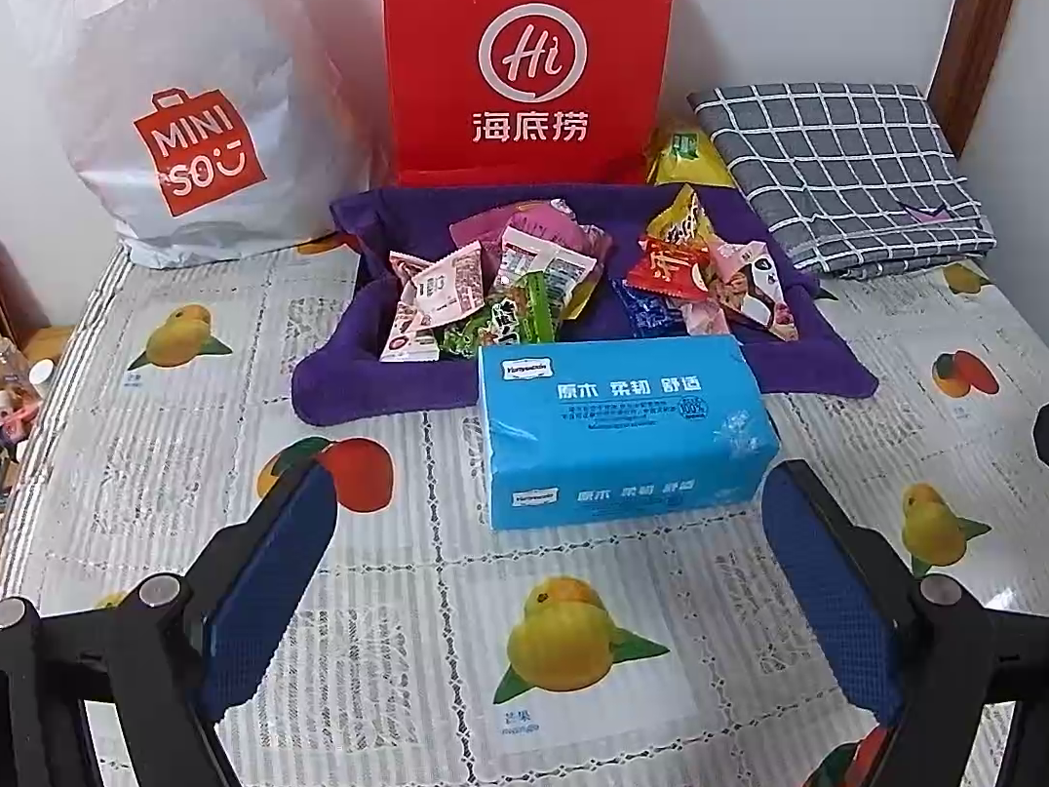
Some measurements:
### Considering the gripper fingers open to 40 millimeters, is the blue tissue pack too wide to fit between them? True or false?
true

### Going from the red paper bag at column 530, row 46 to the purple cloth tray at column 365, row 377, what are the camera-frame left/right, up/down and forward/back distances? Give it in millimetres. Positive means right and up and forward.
-95, -243, -91

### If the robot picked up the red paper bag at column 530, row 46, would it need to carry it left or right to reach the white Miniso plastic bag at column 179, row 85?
left

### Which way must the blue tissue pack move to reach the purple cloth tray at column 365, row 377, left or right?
left

